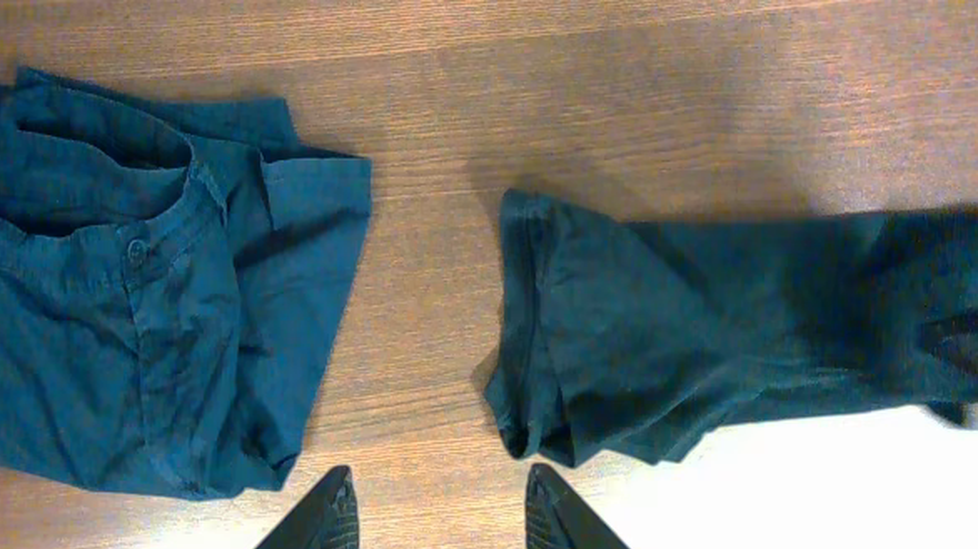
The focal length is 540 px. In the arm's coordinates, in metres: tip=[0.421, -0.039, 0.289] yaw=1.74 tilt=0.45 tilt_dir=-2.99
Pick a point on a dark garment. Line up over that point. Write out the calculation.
Dark garment: at (686, 327)
Going straight down, the gripper lands at: (439, 344)
Error right in the image: about 0.170 m
Error up in the image: about 0.015 m
Image right, in the arm's axes = (cos(yaw), sin(yaw)) = (cos(1.74), sin(1.74)) = (-0.168, 0.986)
Image up, in the arm's axes = (-sin(yaw), cos(yaw)) = (-0.986, -0.168)
Move = error right * image right + error up * image up = 0.170 * (-0.168, 0.986) + 0.015 * (-0.986, -0.168) = (-0.043, 0.165) m
New position = tip + move = (0.421, -0.039) + (-0.043, 0.165) = (0.378, 0.126) m
Length of the move = sqrt((-0.043)^2 + 0.165^2) = 0.171 m
Lined up before the move (within 0.02 m)? 0.171 >= 0.02, so no
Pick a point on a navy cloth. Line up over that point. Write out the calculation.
Navy cloth: at (137, 231)
Going straight down, the gripper lands at: (439, 344)
Error right in the image: about -0.184 m
Error up in the image: about 0.072 m
Image right, in the arm's axes = (cos(yaw), sin(yaw)) = (cos(1.74), sin(1.74)) = (-0.168, 0.986)
Image up, in the arm's axes = (-sin(yaw), cos(yaw)) = (-0.986, -0.168)
Move = error right * image right + error up * image up = -0.184 * (-0.168, 0.986) + 0.072 * (-0.986, -0.168) = (-0.040, -0.194) m
New position = tip + move = (0.421, -0.039) + (-0.040, -0.194) = (0.381, -0.233) m
Length of the move = sqrt((-0.040)^2 + (-0.194)^2) = 0.198 m
Lined up before the move (within 0.02 m)? 0.198 >= 0.02, so no
